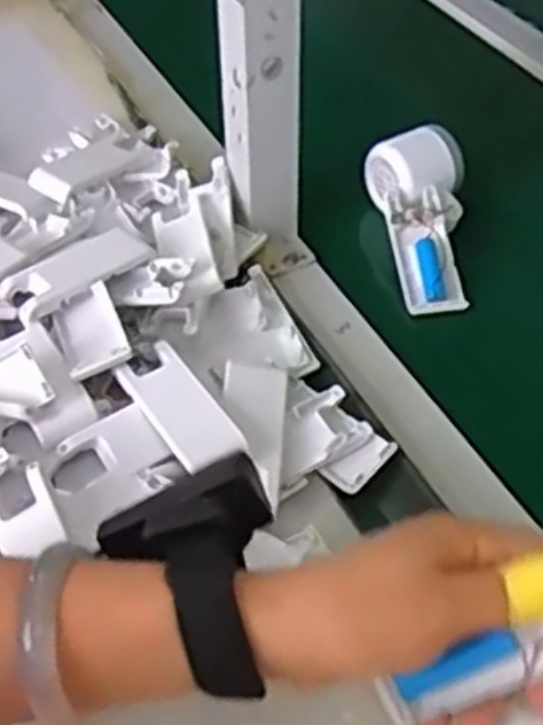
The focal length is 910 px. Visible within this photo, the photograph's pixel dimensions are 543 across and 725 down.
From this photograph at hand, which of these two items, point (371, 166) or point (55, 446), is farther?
point (371, 166)

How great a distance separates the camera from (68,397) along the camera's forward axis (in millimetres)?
525

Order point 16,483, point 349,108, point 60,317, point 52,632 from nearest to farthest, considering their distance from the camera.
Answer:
point 52,632, point 16,483, point 60,317, point 349,108

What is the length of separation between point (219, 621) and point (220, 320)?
31.0 centimetres

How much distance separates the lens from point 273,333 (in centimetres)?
61.6

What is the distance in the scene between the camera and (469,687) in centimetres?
36.2

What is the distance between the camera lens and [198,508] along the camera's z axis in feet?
1.190

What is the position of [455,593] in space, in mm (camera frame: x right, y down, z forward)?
(65, 84, 334)

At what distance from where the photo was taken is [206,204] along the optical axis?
0.667m

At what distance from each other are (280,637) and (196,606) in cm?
3.3

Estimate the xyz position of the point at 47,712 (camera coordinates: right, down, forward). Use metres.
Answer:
(-0.088, 0.138, 0.345)

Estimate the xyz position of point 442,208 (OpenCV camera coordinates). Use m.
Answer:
(0.123, -0.111, 0.690)

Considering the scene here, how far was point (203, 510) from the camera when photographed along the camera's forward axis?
1.187ft

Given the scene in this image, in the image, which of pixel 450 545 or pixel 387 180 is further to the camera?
pixel 387 180

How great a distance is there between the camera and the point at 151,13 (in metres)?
1.423

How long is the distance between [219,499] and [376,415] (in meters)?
0.214

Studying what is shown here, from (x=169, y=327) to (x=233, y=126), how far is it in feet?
0.485

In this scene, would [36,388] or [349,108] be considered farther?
[349,108]

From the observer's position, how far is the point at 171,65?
1475 millimetres

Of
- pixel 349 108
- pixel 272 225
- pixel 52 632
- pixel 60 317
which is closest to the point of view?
pixel 52 632

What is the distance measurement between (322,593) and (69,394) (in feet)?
0.803

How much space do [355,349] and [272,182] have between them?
0.136 meters

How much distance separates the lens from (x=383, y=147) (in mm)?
709
